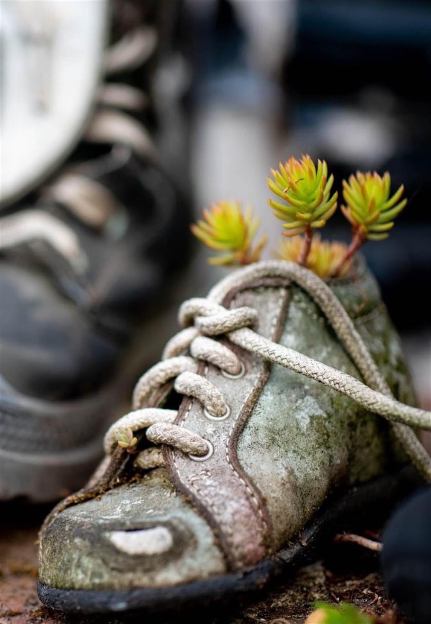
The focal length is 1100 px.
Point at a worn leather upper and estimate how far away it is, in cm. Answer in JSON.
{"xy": [245, 458], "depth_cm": 31.9}
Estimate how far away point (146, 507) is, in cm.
31.2
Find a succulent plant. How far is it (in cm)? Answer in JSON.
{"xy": [369, 209], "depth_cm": 34.3}
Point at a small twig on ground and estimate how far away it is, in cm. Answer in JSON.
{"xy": [359, 541], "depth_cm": 33.9}
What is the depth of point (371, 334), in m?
0.366
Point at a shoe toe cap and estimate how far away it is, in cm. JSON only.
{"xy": [130, 541], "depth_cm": 29.8}
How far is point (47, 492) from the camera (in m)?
0.414
